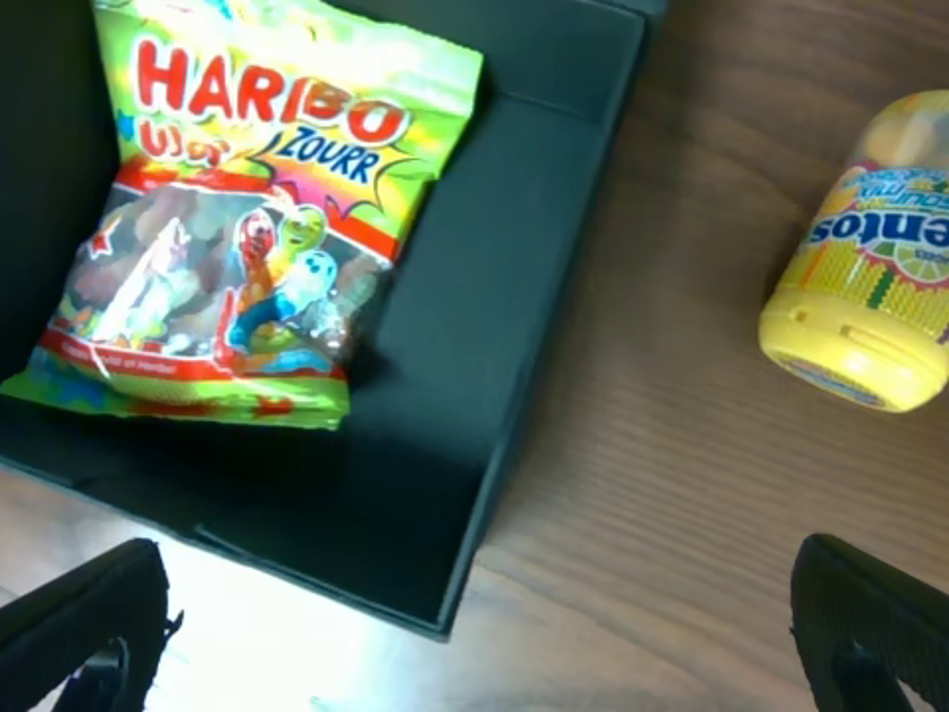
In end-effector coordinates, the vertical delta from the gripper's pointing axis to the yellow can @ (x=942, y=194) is 0.036 m up.
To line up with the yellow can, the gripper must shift right.
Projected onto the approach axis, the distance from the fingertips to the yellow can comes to 0.116 m.
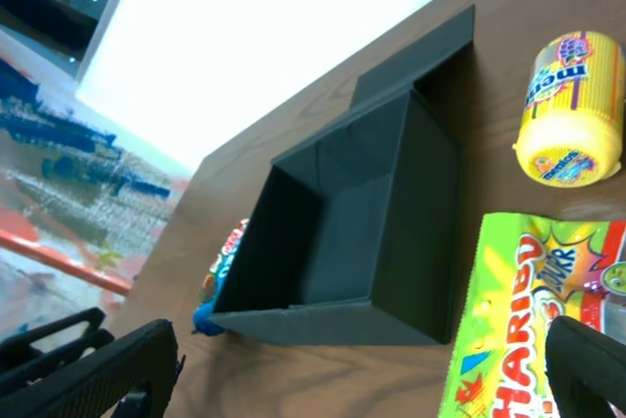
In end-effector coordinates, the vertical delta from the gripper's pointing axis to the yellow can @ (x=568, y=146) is 0.013 m up.
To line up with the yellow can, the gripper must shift right.
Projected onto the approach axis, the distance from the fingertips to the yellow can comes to 0.144 m.
